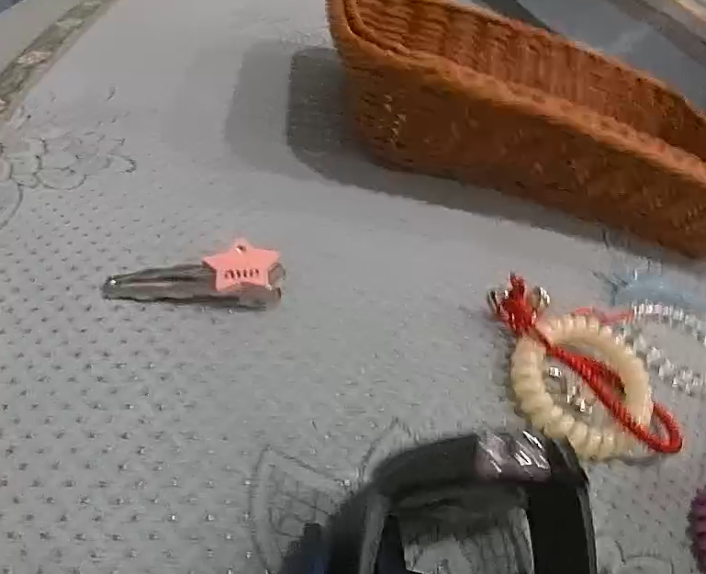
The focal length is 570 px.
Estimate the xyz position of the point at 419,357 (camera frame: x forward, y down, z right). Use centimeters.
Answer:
(17.6, 2.2, 2.1)

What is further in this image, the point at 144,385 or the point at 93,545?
the point at 144,385

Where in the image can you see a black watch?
(502,518)

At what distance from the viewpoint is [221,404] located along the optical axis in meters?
0.15

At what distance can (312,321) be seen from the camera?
177 mm

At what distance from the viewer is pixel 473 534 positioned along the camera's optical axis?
0.13m

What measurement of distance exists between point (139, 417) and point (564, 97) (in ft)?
1.21

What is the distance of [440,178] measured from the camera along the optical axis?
0.27 m

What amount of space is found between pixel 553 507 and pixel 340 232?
0.13 meters

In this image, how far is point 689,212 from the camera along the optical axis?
26.9 centimetres

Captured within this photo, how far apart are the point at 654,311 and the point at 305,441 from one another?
17.8cm

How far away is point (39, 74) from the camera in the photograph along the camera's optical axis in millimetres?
295

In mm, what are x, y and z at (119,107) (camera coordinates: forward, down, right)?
(267, -97, -118)

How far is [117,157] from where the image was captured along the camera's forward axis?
0.23 m

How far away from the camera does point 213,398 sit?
0.482 ft

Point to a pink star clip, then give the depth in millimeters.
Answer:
(208, 275), 172 millimeters

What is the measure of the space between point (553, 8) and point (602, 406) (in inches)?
35.26

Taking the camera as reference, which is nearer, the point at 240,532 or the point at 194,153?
the point at 240,532

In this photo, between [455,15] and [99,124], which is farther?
[455,15]
